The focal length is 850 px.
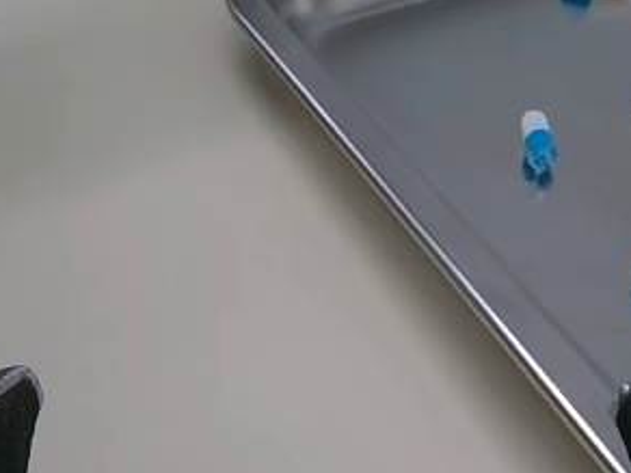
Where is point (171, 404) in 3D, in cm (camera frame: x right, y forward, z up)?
(-3.3, 18.6, -3.8)

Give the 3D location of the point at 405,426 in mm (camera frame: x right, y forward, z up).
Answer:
(19, 180, -41)

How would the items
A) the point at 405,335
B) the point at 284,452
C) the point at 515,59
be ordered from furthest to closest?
the point at 515,59
the point at 405,335
the point at 284,452

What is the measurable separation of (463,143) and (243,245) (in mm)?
74

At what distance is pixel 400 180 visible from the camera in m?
0.21

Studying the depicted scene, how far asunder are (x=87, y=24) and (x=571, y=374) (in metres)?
0.24

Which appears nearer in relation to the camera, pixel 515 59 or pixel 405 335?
pixel 405 335

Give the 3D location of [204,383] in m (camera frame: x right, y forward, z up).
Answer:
(-0.026, 0.191, -0.034)

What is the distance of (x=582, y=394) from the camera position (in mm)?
158

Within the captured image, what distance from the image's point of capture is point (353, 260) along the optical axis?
0.22m

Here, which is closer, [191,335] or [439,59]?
[191,335]

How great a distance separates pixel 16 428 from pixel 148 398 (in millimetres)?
99

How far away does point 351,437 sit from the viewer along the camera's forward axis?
6.99 inches

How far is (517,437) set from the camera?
0.18 metres

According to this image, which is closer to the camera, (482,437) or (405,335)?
(482,437)

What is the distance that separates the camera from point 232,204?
9.44 inches

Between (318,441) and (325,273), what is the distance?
5.3 centimetres

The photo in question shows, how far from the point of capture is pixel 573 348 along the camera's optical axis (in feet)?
0.55

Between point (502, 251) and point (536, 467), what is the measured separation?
6.4cm

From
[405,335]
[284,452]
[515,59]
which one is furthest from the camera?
[515,59]

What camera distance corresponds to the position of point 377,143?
0.22 metres

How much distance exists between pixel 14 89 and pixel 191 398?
0.16 metres

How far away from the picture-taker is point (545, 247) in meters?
0.22
